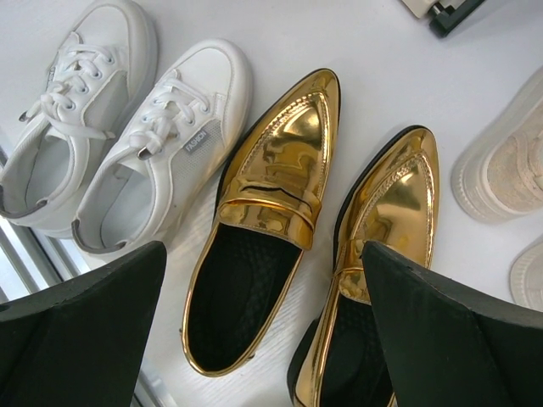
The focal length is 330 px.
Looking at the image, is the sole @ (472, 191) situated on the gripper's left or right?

Right

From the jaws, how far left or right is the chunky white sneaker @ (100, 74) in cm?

14.3 cm left

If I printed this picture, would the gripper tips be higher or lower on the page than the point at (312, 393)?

Higher

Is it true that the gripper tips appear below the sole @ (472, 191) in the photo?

Yes

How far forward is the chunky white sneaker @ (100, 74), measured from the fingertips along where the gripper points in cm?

19.1 cm

